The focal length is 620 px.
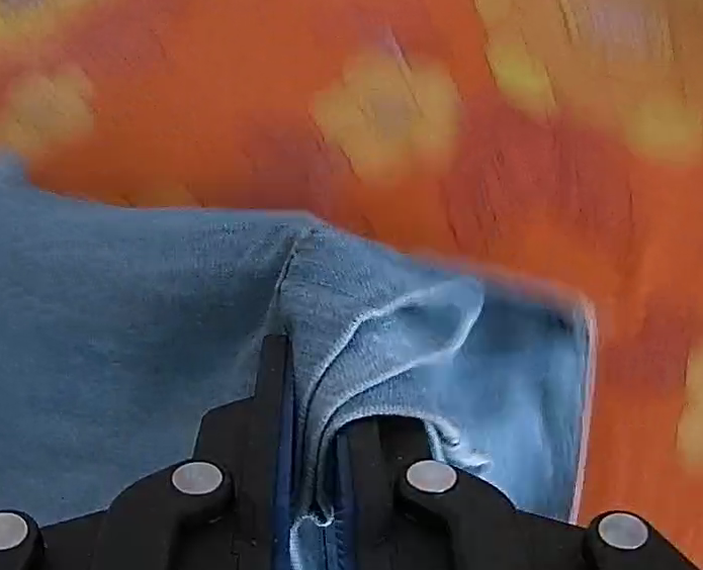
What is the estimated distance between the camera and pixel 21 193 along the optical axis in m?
0.244

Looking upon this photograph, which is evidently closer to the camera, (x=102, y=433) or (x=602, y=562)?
(x=602, y=562)

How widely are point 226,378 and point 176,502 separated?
0.121m

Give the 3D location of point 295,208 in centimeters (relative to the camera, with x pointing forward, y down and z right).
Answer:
(27.3, -3.4, -2.4)

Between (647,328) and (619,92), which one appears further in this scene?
(619,92)

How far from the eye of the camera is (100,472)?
0.185 m

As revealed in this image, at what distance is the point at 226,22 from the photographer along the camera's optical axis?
34.1cm

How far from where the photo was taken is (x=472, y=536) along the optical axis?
74 mm

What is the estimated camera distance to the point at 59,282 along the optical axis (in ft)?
0.708

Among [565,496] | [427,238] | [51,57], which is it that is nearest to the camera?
[565,496]

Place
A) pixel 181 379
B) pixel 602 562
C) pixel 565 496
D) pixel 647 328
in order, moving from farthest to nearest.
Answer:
pixel 647 328 > pixel 181 379 > pixel 565 496 > pixel 602 562

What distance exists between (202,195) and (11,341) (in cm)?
11.4

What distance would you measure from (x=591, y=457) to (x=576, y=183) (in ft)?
0.396

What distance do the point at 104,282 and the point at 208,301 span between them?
44mm

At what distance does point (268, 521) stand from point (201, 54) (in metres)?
0.308

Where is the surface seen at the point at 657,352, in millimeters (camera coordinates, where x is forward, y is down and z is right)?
(225, 29, 121)

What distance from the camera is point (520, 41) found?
1.009ft

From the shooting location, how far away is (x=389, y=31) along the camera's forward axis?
0.320 meters

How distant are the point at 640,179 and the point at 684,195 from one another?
0.022m

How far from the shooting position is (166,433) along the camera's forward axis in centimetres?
19.1

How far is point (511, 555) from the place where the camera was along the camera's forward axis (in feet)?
0.230

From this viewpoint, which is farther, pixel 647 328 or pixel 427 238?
pixel 427 238

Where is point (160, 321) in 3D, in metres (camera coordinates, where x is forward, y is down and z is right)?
(0.202, 0.013, -0.063)
